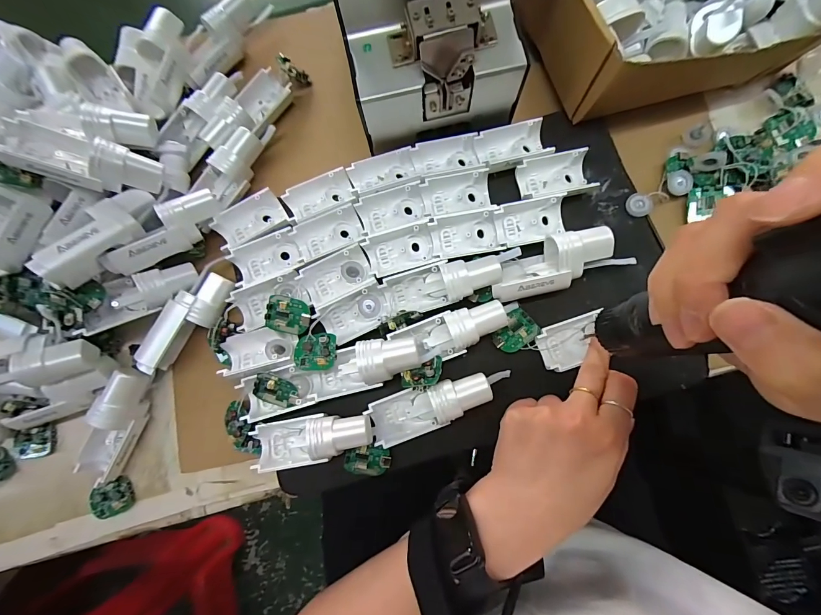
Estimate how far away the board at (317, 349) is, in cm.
27.3
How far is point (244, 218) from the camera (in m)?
0.294
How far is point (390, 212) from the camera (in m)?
0.288
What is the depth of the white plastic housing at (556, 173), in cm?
29.5
